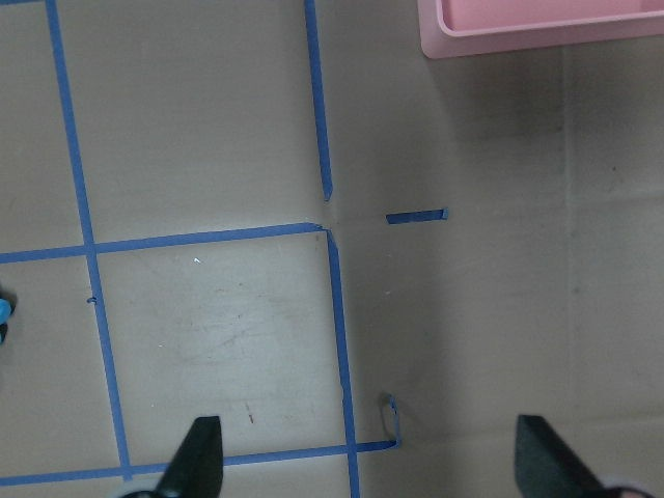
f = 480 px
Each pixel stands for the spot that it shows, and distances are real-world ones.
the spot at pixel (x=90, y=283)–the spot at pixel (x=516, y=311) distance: 17.1in
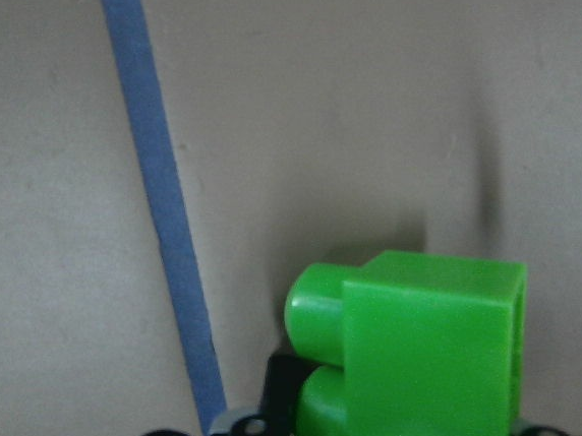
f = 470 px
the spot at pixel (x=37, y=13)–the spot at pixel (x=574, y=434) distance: 8.4in
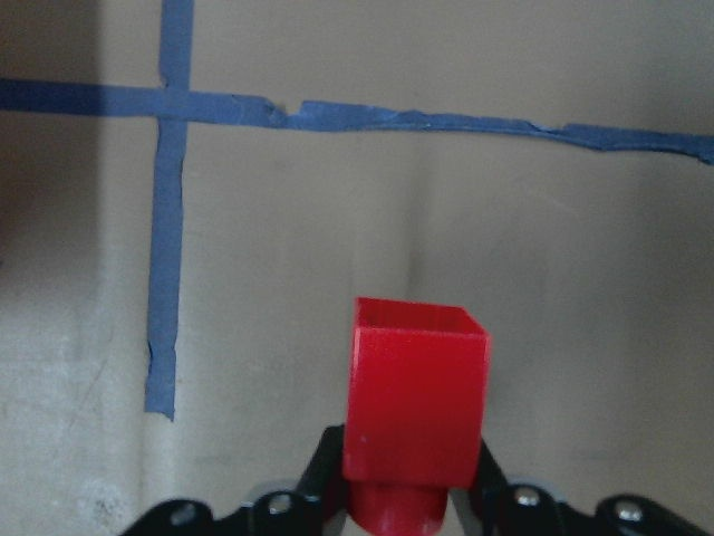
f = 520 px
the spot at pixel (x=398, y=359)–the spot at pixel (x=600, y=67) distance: 5.1in
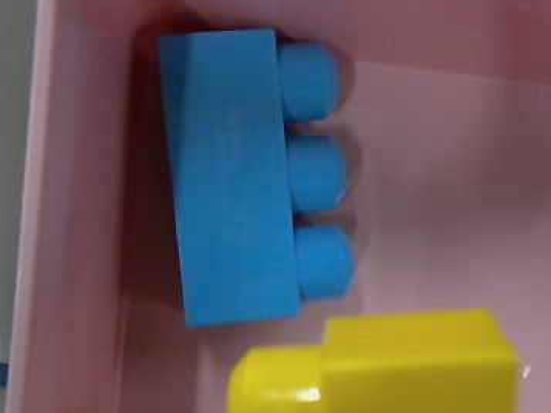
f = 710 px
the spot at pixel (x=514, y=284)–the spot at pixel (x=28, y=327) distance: 7.2in
